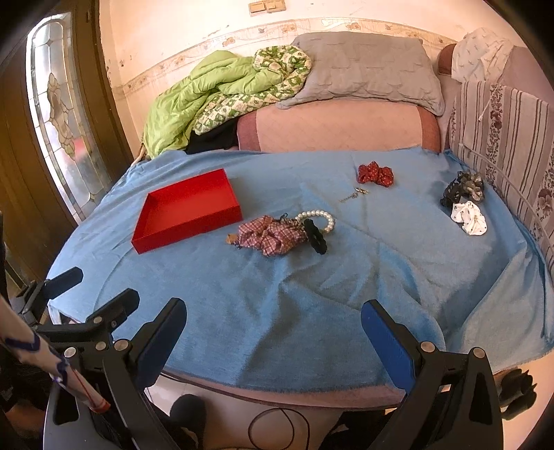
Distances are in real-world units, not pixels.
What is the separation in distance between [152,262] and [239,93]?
2.336 feet

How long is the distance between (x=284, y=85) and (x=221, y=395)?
1064mm

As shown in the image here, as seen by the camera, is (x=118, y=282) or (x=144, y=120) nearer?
(x=118, y=282)

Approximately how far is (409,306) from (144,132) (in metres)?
1.181

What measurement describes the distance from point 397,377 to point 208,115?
3.139 ft

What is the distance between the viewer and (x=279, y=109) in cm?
69.0

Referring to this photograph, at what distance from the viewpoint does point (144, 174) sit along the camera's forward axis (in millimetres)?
774

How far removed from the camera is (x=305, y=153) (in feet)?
2.231

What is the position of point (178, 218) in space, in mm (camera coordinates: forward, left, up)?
(461, 221, 45)

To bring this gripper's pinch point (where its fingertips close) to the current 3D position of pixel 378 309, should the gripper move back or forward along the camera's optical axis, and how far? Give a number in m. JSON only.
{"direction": "back", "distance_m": 0.038}

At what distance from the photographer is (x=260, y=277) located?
0.978ft

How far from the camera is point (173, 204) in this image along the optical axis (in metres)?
0.522

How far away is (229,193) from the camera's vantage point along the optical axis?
516 millimetres

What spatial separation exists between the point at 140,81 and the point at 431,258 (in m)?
1.584

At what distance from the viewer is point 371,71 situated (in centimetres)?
53.8

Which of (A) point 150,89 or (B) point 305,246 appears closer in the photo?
(B) point 305,246

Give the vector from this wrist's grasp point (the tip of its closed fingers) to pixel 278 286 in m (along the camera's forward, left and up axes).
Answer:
(0.137, -0.005, -0.025)

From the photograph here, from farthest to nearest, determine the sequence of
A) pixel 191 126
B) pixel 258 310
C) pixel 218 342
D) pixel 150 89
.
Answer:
1. pixel 150 89
2. pixel 191 126
3. pixel 258 310
4. pixel 218 342

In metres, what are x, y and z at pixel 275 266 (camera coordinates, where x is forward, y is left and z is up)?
(0.310, -0.003, -0.042)

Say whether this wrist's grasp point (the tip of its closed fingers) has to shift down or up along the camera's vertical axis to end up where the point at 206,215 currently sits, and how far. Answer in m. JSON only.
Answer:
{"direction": "up", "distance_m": 0.080}

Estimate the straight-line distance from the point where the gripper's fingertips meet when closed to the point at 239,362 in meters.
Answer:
0.138

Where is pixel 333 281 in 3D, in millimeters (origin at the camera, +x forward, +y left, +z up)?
(273, -81, -58)

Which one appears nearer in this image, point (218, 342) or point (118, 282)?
point (218, 342)

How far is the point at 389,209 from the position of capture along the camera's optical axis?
0.377m

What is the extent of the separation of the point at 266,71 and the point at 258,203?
550mm

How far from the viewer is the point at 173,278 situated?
320 millimetres

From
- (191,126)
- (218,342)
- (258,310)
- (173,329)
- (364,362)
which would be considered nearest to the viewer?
(173,329)
